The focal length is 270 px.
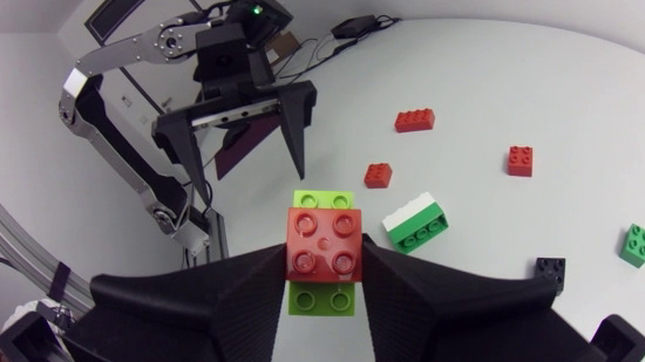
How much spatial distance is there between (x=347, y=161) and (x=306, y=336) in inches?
11.63

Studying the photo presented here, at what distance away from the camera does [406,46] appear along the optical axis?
672mm

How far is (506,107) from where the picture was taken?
330 mm

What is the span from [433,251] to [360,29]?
37.67 inches

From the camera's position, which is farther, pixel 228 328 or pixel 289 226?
pixel 289 226

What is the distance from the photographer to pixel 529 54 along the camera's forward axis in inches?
14.31

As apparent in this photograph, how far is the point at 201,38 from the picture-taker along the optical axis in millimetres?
185

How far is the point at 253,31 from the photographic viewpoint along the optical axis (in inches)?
9.85

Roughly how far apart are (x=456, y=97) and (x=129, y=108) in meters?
2.971

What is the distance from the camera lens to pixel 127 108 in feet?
7.217

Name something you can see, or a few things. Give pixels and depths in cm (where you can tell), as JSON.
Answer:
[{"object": "red brick", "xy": [324, 245], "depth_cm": 11.2}, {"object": "longer lime brick", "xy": [323, 199], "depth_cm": 13.9}, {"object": "black brick", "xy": [550, 272]}]

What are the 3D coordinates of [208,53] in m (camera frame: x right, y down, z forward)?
(-0.096, -0.107, 0.191)

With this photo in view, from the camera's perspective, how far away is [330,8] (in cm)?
124.1

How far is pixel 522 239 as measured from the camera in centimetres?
21.2

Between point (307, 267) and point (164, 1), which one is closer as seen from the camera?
point (307, 267)

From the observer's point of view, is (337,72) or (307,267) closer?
(307,267)

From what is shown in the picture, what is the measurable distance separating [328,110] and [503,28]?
511 mm

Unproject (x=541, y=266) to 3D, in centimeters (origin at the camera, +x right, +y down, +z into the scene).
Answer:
(19.4, 7.7, 16.9)
